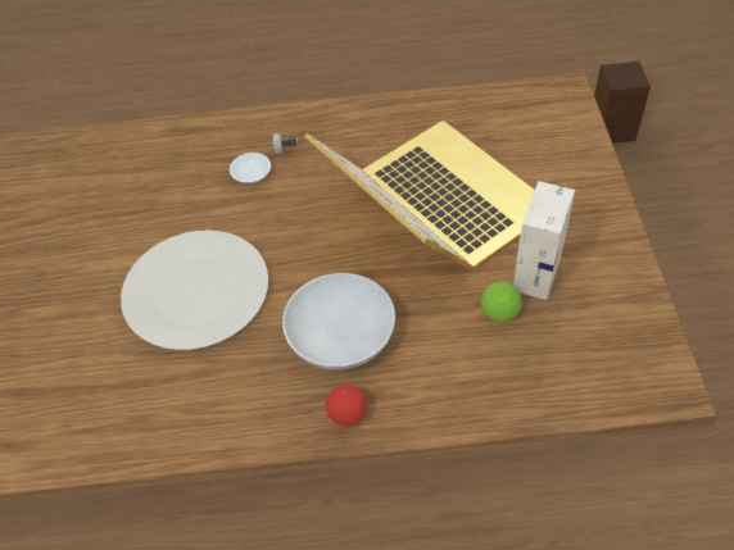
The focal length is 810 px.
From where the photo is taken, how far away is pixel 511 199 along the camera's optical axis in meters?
1.494

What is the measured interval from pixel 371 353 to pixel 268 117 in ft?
2.058

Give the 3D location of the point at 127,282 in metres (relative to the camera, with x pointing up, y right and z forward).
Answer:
(-0.014, -0.419, 1.426)

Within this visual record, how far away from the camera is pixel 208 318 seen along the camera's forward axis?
138.2 cm

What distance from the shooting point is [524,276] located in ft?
4.403

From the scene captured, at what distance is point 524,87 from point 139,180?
80.3 centimetres

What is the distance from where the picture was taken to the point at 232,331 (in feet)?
4.429

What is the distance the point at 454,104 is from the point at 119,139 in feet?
2.260

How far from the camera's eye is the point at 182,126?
1.685 metres

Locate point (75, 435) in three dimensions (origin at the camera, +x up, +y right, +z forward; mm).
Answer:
(-250, -455, 1266)

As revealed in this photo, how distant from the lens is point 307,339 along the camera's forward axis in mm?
1338

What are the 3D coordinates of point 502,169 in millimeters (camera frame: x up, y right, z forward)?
(198, 255, 1541)

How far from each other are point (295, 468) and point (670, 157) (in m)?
2.013

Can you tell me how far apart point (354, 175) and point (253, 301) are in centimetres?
27.6

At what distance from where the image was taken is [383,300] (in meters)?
1.339

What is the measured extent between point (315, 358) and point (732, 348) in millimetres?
1485

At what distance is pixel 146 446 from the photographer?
49.09 inches

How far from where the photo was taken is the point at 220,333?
4.430 feet
